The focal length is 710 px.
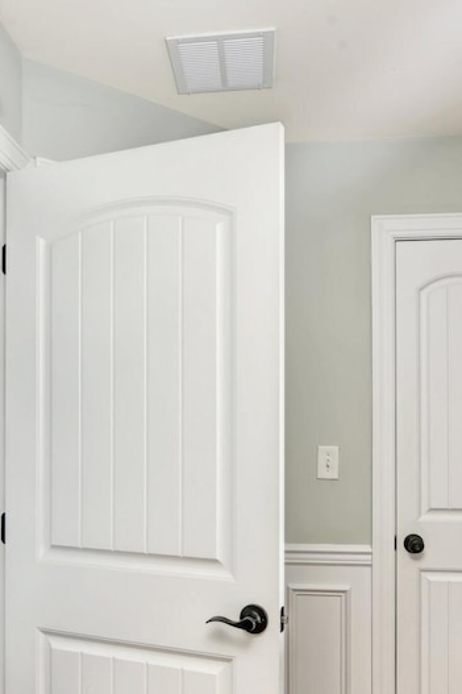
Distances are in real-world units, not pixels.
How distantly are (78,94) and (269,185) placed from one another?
848 mm

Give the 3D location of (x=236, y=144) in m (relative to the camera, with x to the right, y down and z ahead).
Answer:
(0.01, -0.45, 1.68)

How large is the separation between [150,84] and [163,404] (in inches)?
42.9

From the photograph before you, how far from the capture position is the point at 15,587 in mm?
1776

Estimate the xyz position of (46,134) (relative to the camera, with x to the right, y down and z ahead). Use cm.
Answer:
(-54, -61, 211)

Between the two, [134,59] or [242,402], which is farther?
[134,59]

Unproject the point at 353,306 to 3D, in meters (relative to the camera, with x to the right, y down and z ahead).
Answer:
(0.45, -0.14, 2.69)

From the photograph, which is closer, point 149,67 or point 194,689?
point 194,689

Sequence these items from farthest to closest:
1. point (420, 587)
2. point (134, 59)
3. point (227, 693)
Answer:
point (420, 587) > point (134, 59) > point (227, 693)

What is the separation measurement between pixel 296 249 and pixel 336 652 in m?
1.49

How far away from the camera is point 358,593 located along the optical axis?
101 inches

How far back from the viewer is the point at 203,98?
2.34 metres

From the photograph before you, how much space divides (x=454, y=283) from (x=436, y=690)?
1.48m

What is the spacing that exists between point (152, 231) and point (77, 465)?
60cm

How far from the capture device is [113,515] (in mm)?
1697

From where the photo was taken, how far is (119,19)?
189cm

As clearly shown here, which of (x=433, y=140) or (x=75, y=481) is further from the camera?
(x=433, y=140)

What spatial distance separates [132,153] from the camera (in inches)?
70.0

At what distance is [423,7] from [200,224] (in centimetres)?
82

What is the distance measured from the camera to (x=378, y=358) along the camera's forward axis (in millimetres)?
2658

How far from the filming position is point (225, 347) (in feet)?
5.44

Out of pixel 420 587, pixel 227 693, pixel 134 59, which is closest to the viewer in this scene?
pixel 227 693

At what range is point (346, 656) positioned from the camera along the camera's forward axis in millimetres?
2533
